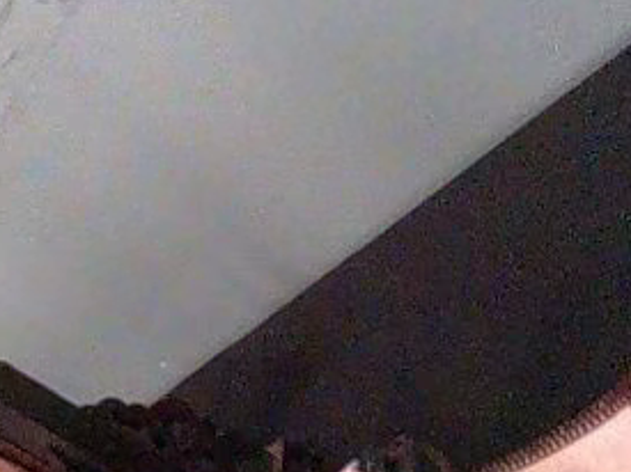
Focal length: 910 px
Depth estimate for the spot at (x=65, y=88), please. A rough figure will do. 37 centimeters
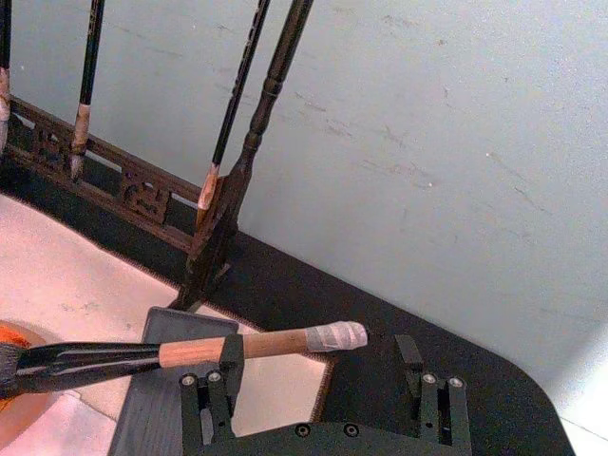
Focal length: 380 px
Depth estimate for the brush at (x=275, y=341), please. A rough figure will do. 20 centimeters
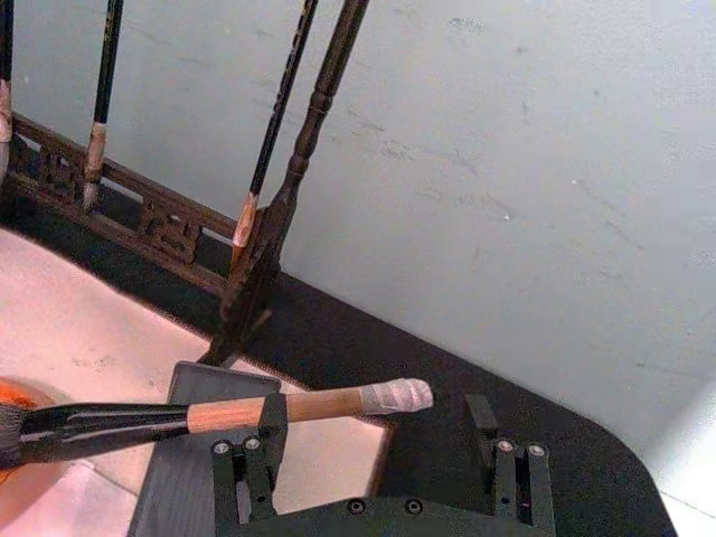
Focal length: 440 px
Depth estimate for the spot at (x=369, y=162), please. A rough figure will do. 43 centimeters
